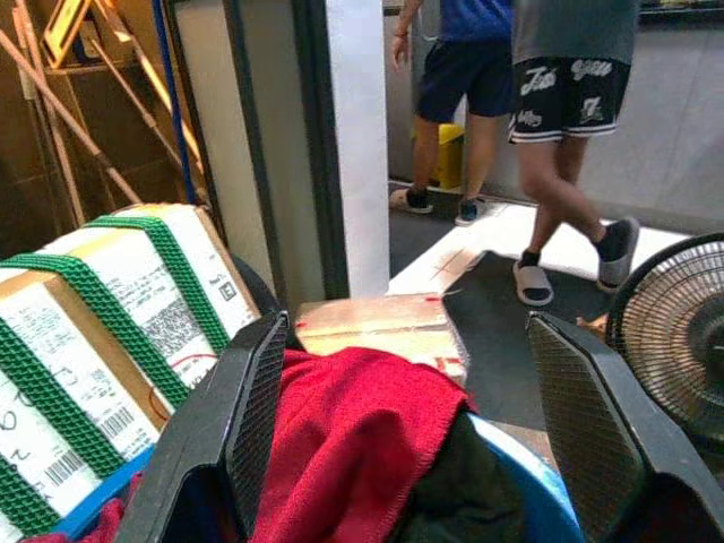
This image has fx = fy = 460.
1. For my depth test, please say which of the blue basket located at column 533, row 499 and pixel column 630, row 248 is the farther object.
pixel column 630, row 248
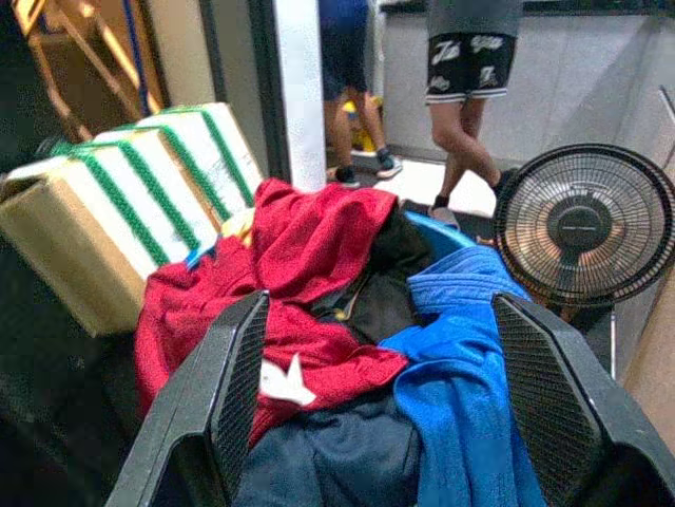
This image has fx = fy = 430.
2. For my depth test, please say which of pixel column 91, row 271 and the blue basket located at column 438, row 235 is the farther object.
the blue basket located at column 438, row 235
